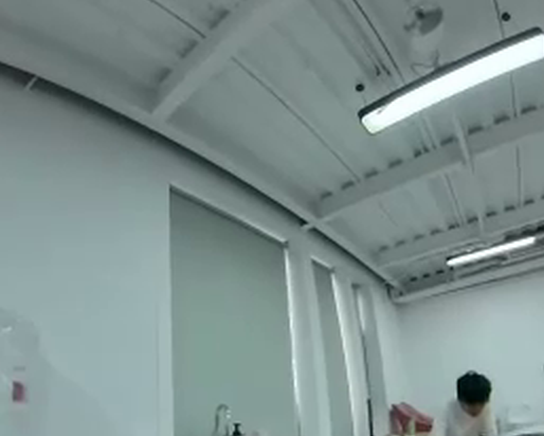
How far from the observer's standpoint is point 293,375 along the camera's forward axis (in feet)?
7.80

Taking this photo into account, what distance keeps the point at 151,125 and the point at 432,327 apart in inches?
183.76

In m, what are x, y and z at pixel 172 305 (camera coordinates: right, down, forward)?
(-0.546, 0.475, 1.669)

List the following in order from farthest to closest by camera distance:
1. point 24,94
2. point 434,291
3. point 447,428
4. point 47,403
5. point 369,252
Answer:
point 434,291, point 369,252, point 447,428, point 24,94, point 47,403

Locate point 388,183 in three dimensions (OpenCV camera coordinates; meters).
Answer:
(1.002, -0.323, 2.892)

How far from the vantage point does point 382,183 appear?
2.93m

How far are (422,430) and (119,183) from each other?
3749mm

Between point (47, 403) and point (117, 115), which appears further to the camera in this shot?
point (117, 115)

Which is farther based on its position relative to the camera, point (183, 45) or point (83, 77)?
point (183, 45)

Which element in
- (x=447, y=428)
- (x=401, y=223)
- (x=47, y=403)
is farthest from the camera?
(x=401, y=223)

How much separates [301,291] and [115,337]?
1.90 metres

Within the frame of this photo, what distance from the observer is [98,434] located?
96.5cm

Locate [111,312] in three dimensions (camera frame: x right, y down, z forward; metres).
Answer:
(-0.736, 0.410, 1.301)

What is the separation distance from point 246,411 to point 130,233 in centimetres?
132.7

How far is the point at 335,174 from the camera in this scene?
2952 millimetres

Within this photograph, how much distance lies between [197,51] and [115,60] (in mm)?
473

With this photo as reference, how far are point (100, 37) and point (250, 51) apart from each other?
0.82 m

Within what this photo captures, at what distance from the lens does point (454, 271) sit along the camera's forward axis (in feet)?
15.46

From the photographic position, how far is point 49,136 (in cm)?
146.7

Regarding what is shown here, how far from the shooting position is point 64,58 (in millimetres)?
1553

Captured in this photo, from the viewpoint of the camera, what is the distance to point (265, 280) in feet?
8.50

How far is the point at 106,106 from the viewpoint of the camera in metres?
1.90

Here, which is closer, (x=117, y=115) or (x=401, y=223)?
(x=117, y=115)
